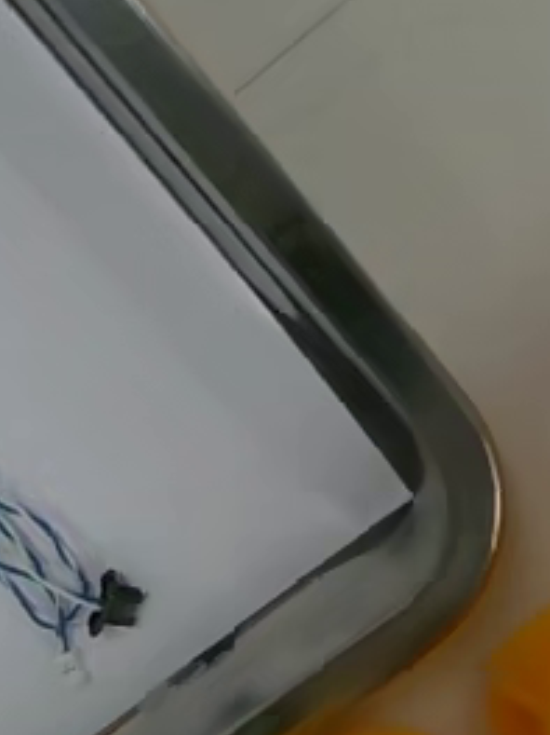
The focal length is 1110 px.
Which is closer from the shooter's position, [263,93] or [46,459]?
[263,93]

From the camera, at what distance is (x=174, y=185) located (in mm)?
242

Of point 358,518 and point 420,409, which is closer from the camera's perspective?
point 420,409

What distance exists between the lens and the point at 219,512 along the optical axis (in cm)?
25.9

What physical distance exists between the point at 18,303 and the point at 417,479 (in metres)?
0.098

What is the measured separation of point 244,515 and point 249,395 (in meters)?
0.029

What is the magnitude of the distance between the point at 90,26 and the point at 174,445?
0.095 meters

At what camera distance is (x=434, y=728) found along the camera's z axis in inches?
10.64

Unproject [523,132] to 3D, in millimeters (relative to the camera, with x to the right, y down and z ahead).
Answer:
(54, -51, 236)

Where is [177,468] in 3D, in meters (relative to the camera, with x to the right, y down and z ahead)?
(-0.022, 0.023, 0.258)

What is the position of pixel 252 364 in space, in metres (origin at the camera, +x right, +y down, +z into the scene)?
(-0.005, -0.001, 0.250)

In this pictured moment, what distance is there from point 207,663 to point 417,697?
0.051 m

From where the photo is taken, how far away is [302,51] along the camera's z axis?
23.6 cm

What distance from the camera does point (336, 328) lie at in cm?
22.4

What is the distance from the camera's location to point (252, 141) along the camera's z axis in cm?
21.1

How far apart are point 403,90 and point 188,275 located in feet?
0.205

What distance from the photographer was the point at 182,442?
0.256 meters

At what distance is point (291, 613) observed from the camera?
25.6 cm

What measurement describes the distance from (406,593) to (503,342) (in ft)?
0.198

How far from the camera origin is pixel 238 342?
0.818 feet

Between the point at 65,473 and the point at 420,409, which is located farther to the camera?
the point at 65,473
